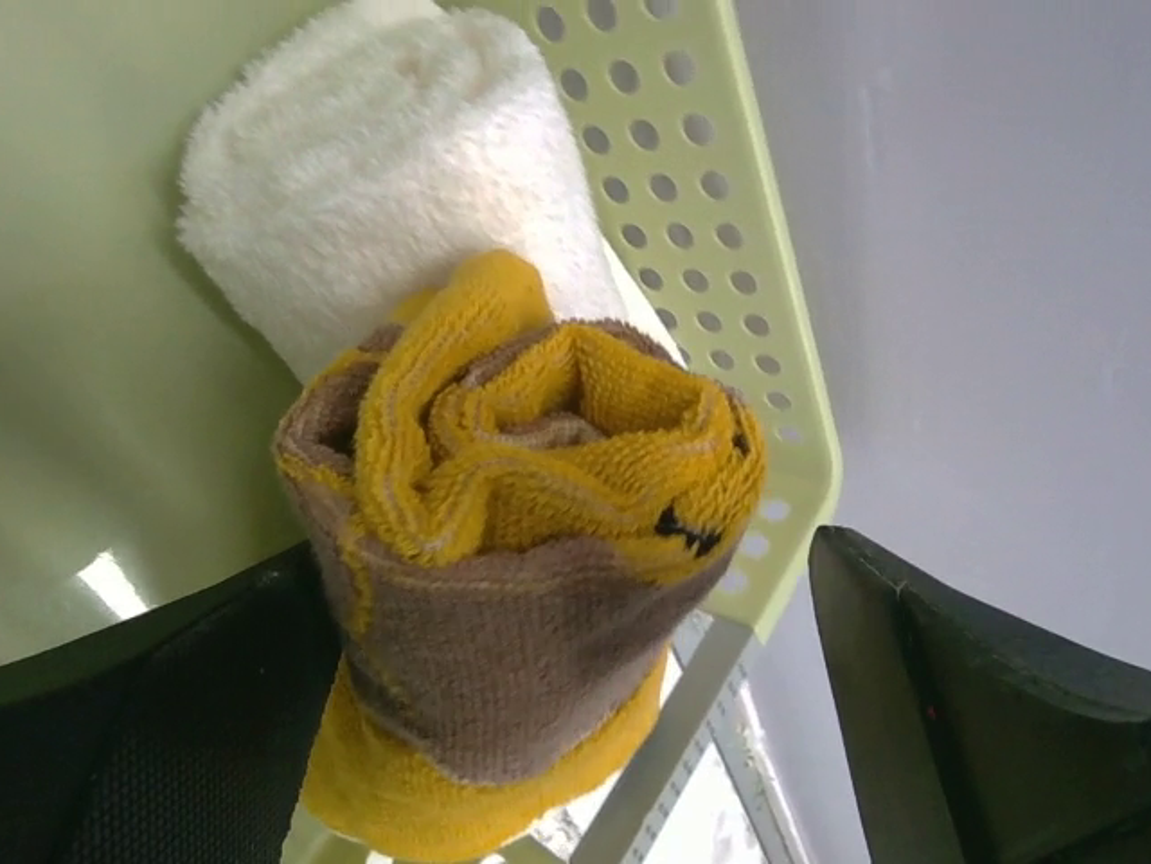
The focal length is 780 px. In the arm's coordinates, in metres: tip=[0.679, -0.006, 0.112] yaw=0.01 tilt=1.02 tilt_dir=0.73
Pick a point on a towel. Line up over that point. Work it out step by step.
Towel: at (383, 161)
Spot straight below the gripper: (333, 458)
Error right in the image ~ -0.023 m (measured parallel to the ground, though from here the point appears right of the landing spot)
Error up in the image ~ 0.067 m
Image right, in the arm's axes = (cos(yaw), sin(yaw)) = (cos(0.01), sin(0.01)) = (1.000, 0.010)
Image up, in the arm's axes = (-sin(yaw), cos(yaw)) = (-0.010, 1.000)
Move = error right * image right + error up * image up = -0.023 * (1.000, 0.010) + 0.067 * (-0.010, 1.000) = (-0.024, 0.067) m
Goal = tip + move = (0.679, -0.006) + (-0.024, 0.067) = (0.655, 0.061) m
Length of the move = sqrt((-0.024)**2 + 0.067**2) = 0.071 m
Lined up already (within 0.02 m)? 0.071 >= 0.02, so no
